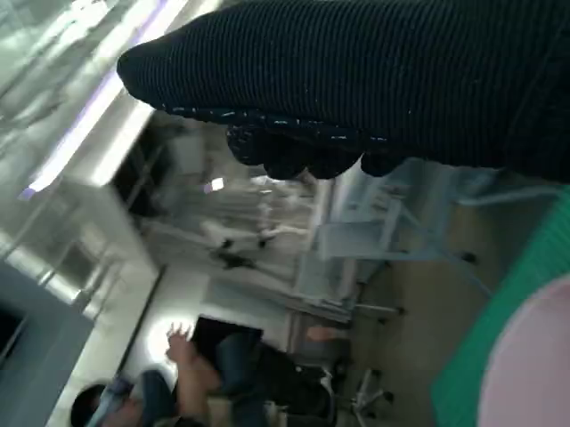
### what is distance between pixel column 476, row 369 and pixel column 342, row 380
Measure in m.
3.608 metres

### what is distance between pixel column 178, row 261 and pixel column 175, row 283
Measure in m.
0.274 metres

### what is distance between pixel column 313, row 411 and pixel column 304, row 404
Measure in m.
0.089 metres

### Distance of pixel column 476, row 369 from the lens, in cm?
42.2 centimetres

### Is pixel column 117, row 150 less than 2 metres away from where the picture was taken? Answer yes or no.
No

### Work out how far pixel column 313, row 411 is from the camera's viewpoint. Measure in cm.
241.5 centimetres

